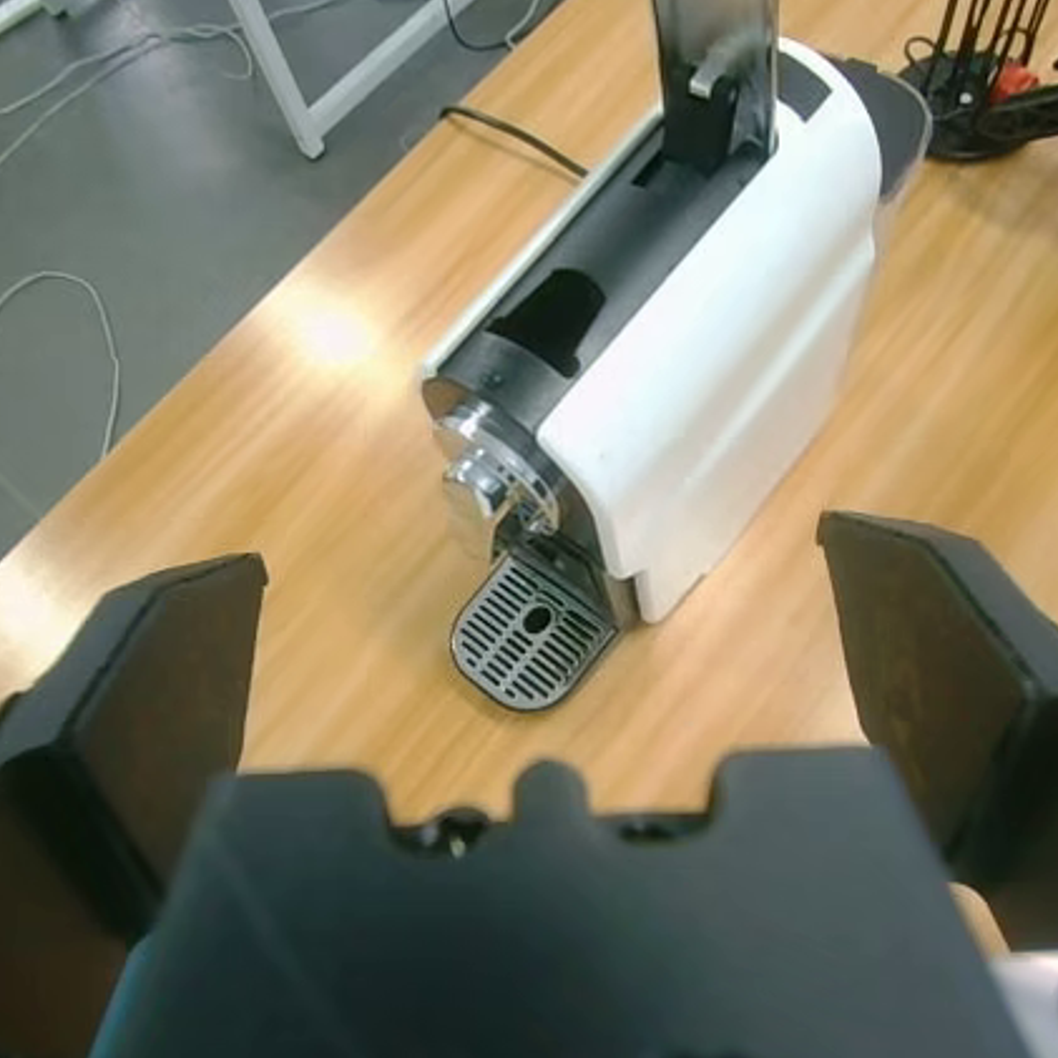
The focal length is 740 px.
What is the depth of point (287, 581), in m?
0.502
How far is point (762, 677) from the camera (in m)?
0.427
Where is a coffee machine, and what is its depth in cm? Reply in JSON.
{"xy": [692, 373], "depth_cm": 27.7}
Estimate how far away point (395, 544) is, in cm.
49.8
